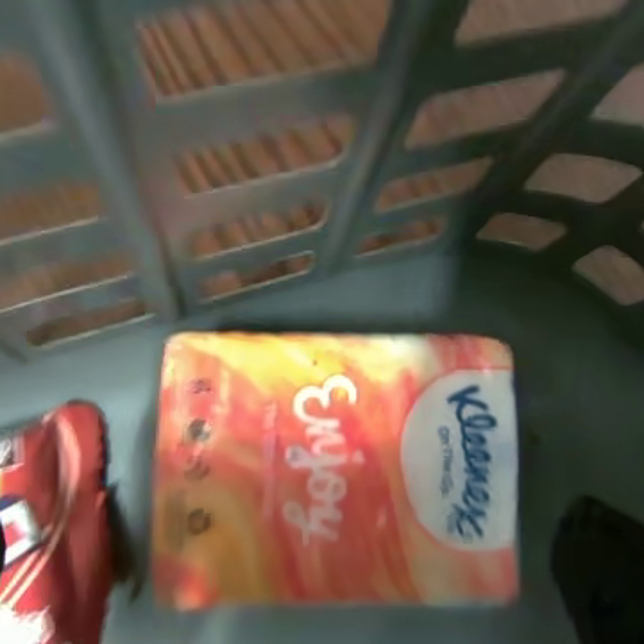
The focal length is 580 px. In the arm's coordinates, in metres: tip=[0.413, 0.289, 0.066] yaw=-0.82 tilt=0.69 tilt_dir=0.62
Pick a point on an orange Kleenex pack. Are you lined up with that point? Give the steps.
Orange Kleenex pack: at (333, 469)
Going straight down, the gripper lands at: (256, 514)
Offset right in the image ≈ 0.016 m
Offset up in the image ≈ 0.010 m
Image right, in the arm's axes = (cos(yaw), sin(yaw)) = (cos(-0.82), sin(-0.82)) = (0.682, -0.731)
Image up, in the arm's axes = (-sin(yaw), cos(yaw)) = (0.731, 0.682)
Move = offset right × image right + offset up × image up = 0.016 × (0.682, -0.731) + 0.010 × (0.731, 0.682) = (0.018, -0.005) m
Target = tip + move = (0.413, 0.289) + (0.018, -0.005) = (0.431, 0.284) m
Distance to move = √(0.018² + (-0.005)²) = 0.019 m
Lined up (within 0.02 m)? 0.019 < 0.02, so yes
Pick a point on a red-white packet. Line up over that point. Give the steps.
Red-white packet: at (65, 514)
Going straight down, the gripper lands at: (256, 514)
Offset right in the image ≈ -0.041 m
Offset up in the image ≈ -0.001 m
Image right, in the arm's axes = (cos(yaw), sin(yaw)) = (cos(-0.82), sin(-0.82)) = (0.682, -0.731)
Image up, in the arm's axes = (-sin(yaw), cos(yaw)) = (0.731, 0.682)
Move = offset right × image right + offset up × image up = -0.041 × (0.682, -0.731) + (-0.001) × (0.731, 0.682) = (-0.029, 0.029) m
Target = tip + move = (0.413, 0.289) + (-0.029, 0.029) = (0.384, 0.318) m
Distance to move = √((-0.029)² + 0.029²) = 0.041 m
Already lined up (within 0.02 m)? 0.041 ≥ 0.02, so no
